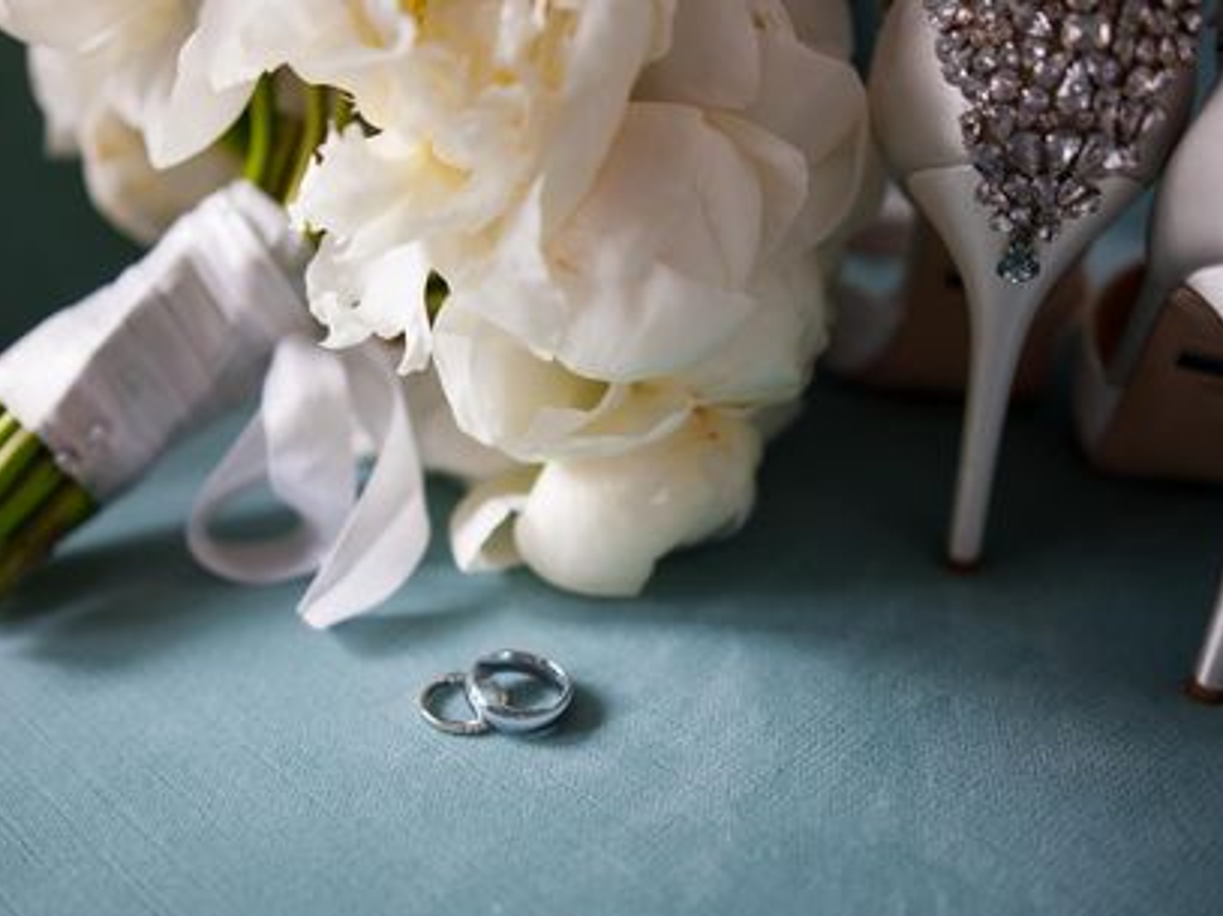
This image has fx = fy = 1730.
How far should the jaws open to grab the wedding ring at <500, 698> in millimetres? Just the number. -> 17
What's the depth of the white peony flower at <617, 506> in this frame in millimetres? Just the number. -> 375
